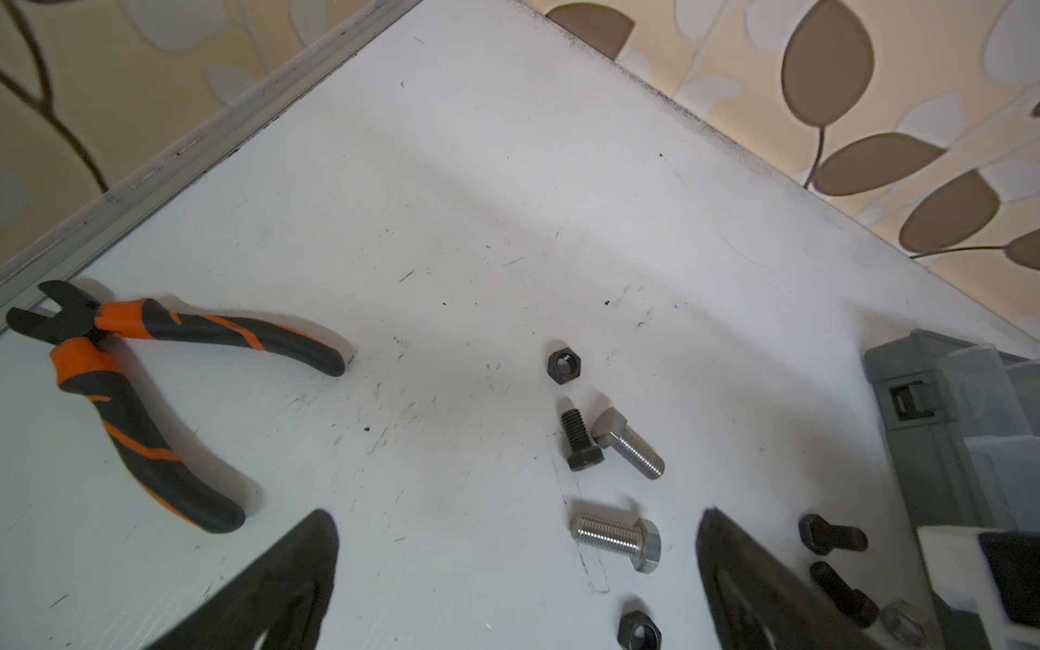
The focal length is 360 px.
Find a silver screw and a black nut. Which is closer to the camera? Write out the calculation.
Silver screw: pixel (612, 434), depth ~ 22.8 cm
Black nut: pixel (637, 621), depth ~ 20.6 cm
Compare the depths: 20.6 < 22.8
Answer: black nut
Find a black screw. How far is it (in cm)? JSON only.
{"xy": [850, 599], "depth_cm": 23.9}
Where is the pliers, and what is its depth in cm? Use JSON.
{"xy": [203, 506], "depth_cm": 16.6}
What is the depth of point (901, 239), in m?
0.45
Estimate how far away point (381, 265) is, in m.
0.25
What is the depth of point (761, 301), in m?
0.34
